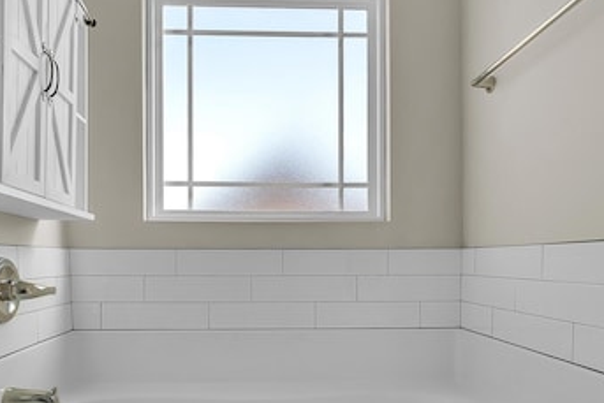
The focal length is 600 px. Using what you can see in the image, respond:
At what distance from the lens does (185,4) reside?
7.37 feet

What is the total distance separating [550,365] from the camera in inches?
58.1

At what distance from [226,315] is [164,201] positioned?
1.58ft

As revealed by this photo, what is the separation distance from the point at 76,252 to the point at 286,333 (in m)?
0.77

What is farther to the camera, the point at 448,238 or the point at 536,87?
the point at 448,238

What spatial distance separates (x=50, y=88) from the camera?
1394mm

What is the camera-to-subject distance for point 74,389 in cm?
186

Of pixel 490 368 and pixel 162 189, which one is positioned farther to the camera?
pixel 162 189

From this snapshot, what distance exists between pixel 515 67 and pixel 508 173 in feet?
0.97

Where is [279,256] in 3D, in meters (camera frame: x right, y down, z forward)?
(-0.08, 0.19, 2.09)

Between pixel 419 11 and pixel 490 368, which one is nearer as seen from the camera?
pixel 490 368

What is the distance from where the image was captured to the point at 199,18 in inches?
88.7

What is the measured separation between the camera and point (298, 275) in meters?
2.09

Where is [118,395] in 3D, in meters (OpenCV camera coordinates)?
(-0.57, 0.61, 1.81)

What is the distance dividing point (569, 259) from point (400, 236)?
2.53 feet

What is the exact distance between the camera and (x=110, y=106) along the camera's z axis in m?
2.09

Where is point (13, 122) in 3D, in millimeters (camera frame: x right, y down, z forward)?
(-576, -156, 1188)

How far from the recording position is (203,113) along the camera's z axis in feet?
7.33

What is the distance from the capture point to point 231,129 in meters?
2.24

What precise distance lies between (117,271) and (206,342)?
1.29ft

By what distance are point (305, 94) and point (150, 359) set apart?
3.65ft
